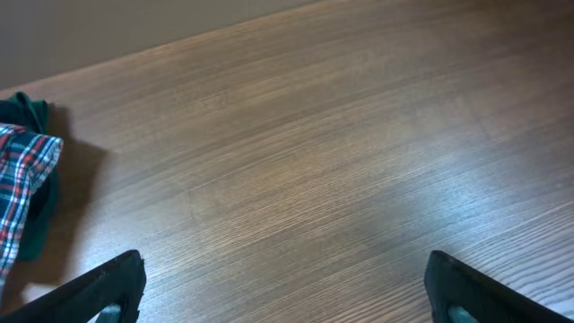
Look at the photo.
> Estimate the straight-line distance from the gripper tips to the striped fabric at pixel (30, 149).
41.1 centimeters
